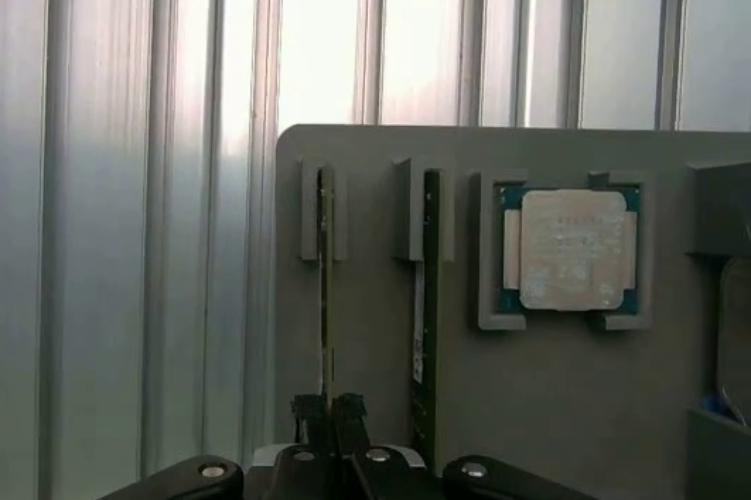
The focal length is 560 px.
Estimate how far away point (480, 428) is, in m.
0.211
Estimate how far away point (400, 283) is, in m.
0.209
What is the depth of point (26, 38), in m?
0.212
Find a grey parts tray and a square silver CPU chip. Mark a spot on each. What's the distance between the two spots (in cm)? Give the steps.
Grey parts tray: pixel (562, 396), depth: about 21.2 cm
Square silver CPU chip: pixel (572, 228), depth: about 19.8 cm
Gap across the image: about 6.4 cm
Depth gap = 21.2 - 19.8 = 1.4 cm
Total distance = sqrt(gap across the image^2 + depth gap^2) = sqrt(6.4^2 + 1.4^2) = 6.6 cm
